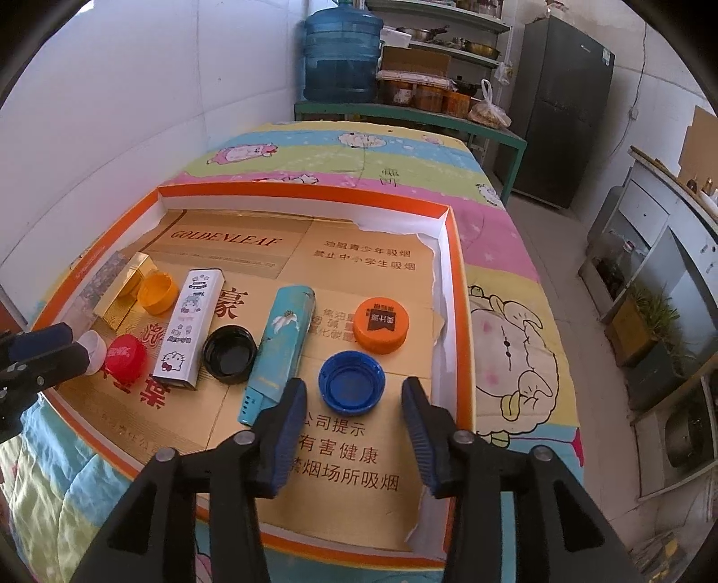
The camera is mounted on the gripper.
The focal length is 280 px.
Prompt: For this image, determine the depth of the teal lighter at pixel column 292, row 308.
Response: 15 cm.

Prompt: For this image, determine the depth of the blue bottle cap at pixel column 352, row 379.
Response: 13 cm.

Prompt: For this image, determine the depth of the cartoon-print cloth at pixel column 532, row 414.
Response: 13 cm.

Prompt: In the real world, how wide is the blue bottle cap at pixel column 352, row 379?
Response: 3 cm.

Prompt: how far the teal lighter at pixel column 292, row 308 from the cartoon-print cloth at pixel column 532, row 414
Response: 15 cm.

